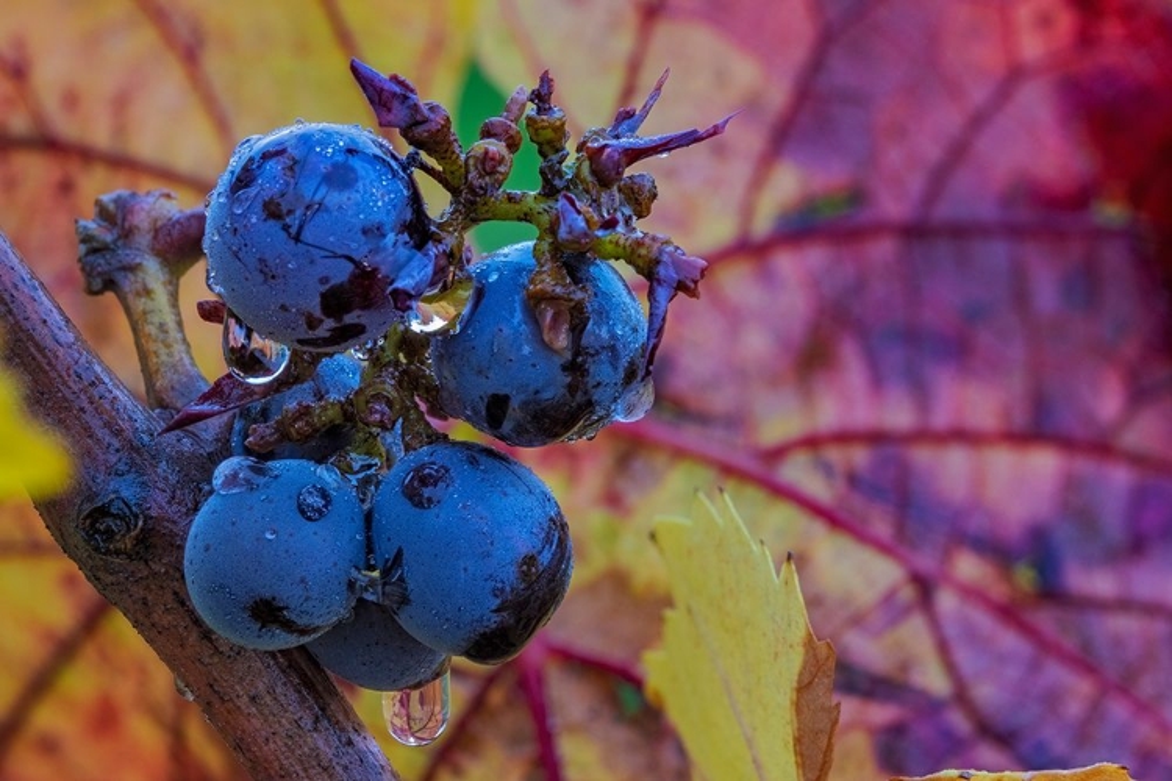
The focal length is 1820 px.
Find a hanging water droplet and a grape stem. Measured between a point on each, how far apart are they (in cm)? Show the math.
Hanging water droplet: pixel (418, 713), depth ≈ 12.0 cm
Grape stem: pixel (147, 281), depth ≈ 11.9 cm
Gap across the image ≈ 3.3 cm
Depth gap = 12.0 - 11.9 = 0.1 cm
Distance = √(gap across the image² + depth gap²) = √(3.3² + 0.1²) = 3.3 cm
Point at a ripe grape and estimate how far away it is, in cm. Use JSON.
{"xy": [318, 236], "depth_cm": 9.4}
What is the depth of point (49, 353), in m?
0.103
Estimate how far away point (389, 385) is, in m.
0.102
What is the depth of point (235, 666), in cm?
10.7
